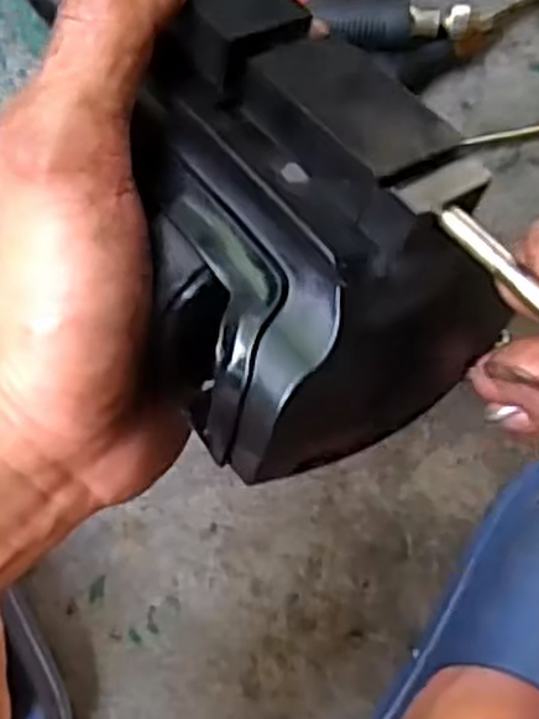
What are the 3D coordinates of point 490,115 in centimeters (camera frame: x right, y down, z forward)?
(12.4, -13.8, 52.7)

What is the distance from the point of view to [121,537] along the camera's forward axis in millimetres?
503

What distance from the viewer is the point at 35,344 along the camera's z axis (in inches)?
7.51

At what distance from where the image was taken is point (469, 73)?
526 mm

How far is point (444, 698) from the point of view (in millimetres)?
454

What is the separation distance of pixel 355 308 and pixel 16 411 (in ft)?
0.256

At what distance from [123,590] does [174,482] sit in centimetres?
6.9

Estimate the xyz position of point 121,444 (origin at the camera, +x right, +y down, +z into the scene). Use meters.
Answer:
(-0.036, 0.021, 0.216)

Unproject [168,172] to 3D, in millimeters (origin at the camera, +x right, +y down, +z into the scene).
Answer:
(-23, -42, 204)

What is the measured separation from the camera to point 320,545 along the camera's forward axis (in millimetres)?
515

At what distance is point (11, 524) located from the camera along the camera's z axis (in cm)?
20.9

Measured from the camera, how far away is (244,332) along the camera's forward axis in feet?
0.617

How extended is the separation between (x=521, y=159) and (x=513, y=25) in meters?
0.074

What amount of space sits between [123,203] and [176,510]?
340mm

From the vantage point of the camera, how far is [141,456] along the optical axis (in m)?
0.223

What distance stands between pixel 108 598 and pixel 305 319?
0.361 meters

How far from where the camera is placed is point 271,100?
187 millimetres

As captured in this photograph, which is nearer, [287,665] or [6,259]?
[6,259]

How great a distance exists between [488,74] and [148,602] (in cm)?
35.7
